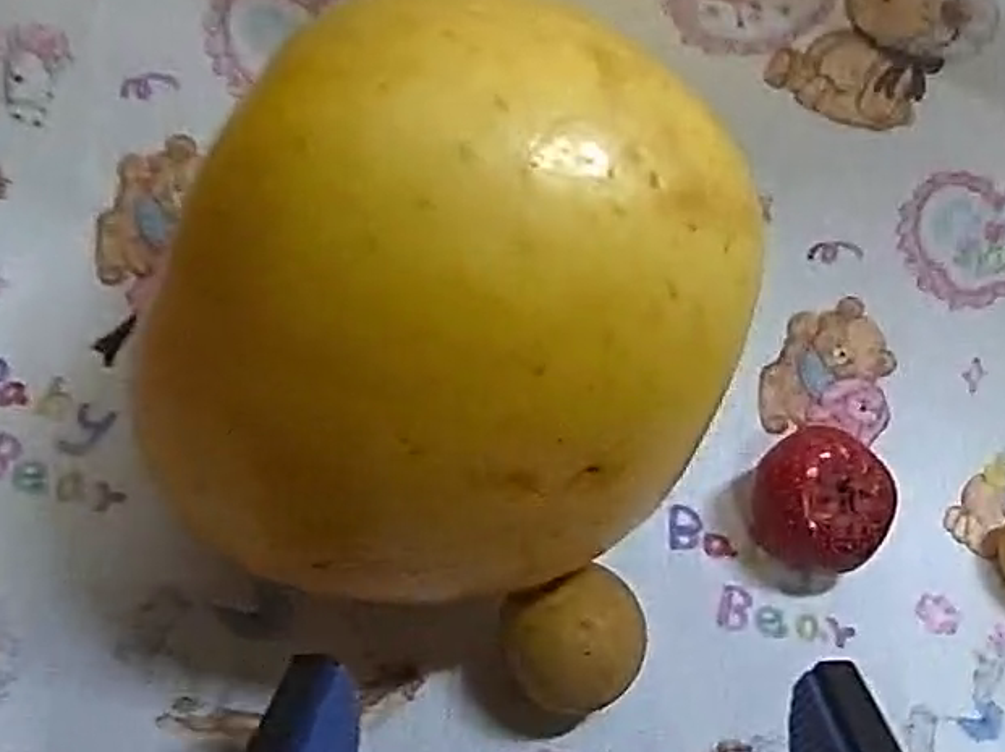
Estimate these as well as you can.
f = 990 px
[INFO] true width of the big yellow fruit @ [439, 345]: 6.5 cm.
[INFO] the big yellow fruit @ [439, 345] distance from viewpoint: 10.1 cm.
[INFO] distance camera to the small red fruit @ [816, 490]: 17.0 cm.
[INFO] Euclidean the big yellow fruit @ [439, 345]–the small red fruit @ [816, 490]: 9.2 cm.
